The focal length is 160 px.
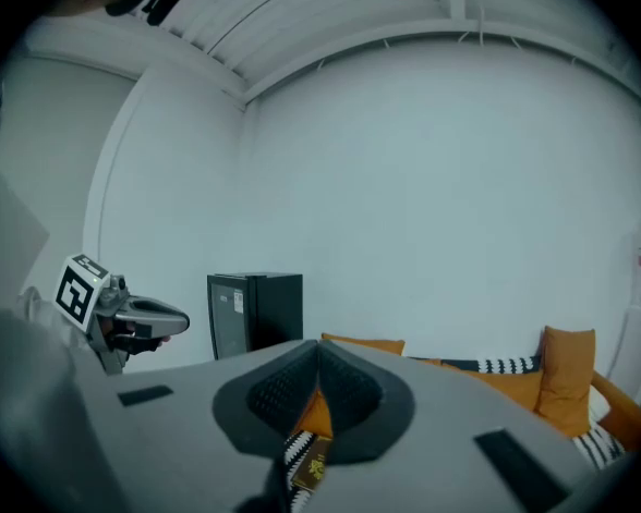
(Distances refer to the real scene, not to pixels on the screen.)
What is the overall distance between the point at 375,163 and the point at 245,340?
1.07m

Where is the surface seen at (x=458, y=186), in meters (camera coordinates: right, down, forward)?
(0.640, -0.322, 0.605)

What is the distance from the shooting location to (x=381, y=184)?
0.78 m

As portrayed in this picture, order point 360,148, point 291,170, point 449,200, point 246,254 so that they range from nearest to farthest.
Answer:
1. point 449,200
2. point 360,148
3. point 291,170
4. point 246,254

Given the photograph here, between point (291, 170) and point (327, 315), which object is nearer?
point (327, 315)

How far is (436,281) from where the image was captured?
654 mm

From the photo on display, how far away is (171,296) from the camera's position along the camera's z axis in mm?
815

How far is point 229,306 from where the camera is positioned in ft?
2.27

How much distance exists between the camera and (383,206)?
2.550ft

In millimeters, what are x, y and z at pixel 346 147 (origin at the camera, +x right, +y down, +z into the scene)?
(154, -642, 865)

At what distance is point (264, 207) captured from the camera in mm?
1122

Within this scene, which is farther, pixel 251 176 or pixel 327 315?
pixel 251 176

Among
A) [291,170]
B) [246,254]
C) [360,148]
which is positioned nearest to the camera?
[360,148]

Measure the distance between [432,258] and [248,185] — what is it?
4.455ft

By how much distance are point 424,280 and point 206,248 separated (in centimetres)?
135.4

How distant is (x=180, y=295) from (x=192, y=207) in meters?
0.61

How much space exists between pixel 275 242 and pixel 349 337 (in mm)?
740

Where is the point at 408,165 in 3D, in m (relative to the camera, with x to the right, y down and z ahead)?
(0.443, -0.459, 0.715)

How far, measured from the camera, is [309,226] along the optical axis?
96.1 centimetres

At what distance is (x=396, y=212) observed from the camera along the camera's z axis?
74.7 cm

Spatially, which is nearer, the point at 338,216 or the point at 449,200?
the point at 449,200

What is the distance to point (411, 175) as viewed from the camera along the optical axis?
0.71 meters

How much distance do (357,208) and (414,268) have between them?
0.41m
